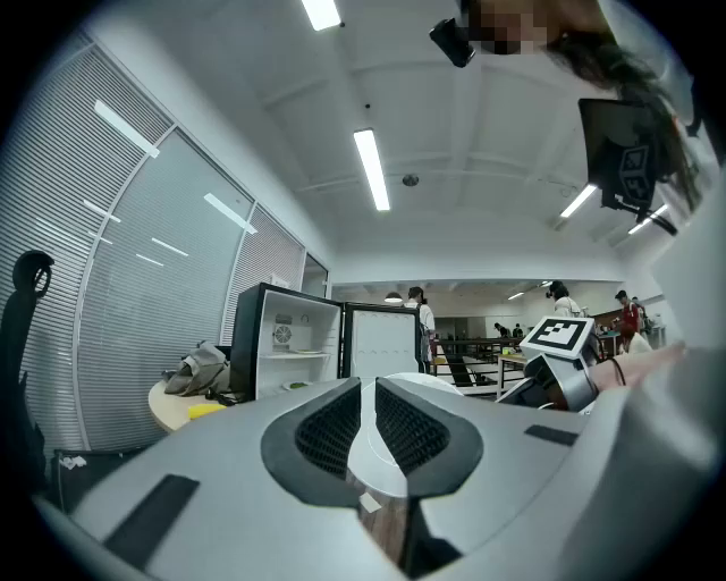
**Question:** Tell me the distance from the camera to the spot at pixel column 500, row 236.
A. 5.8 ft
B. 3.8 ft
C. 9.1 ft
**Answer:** C

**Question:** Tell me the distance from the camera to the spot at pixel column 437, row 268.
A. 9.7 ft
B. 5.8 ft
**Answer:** A

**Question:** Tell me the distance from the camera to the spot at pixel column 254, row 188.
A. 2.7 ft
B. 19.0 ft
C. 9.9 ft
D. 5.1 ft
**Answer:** D

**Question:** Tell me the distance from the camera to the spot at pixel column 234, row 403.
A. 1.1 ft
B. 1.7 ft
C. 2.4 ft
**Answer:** B

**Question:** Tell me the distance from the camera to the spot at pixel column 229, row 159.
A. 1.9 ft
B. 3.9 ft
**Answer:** B

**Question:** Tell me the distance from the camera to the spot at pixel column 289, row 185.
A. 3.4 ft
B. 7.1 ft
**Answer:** B

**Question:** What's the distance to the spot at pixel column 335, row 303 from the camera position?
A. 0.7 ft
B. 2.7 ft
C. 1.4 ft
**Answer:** B

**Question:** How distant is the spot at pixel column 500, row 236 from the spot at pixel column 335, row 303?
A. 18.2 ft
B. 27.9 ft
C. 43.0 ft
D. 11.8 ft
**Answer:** D

